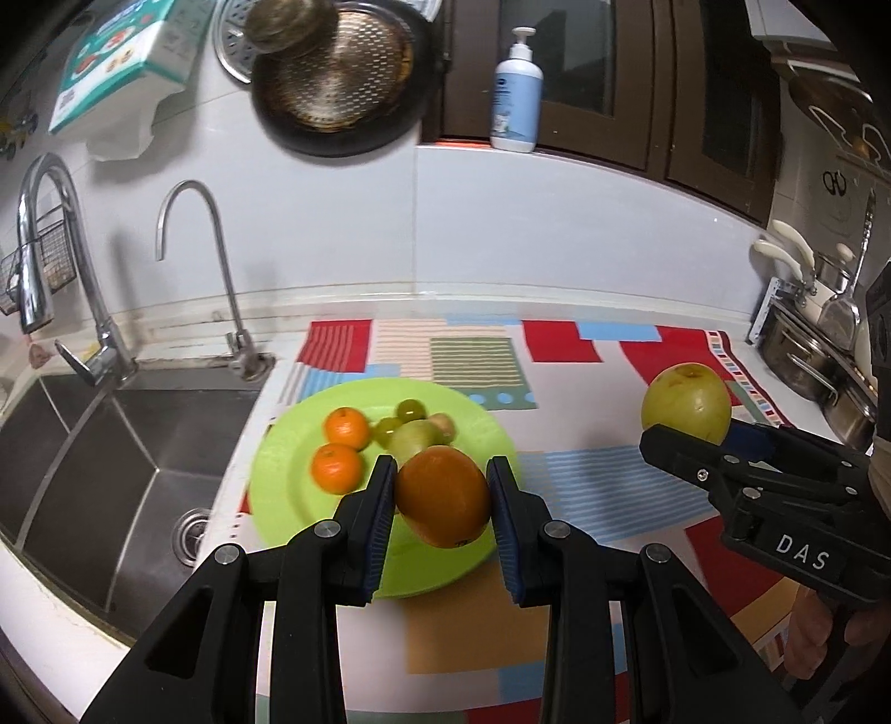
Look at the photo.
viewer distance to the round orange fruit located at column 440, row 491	10.1 cm
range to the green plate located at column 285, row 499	23.6 cm
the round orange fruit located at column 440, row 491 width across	2.9 cm
